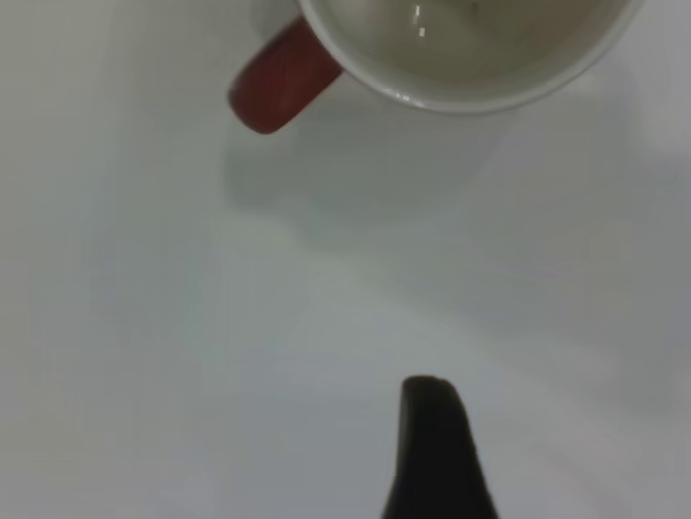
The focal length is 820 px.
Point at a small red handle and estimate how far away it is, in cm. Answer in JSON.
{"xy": [281, 78], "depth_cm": 22.3}
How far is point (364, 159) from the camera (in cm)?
30.2
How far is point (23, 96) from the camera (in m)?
0.311
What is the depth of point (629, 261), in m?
0.304
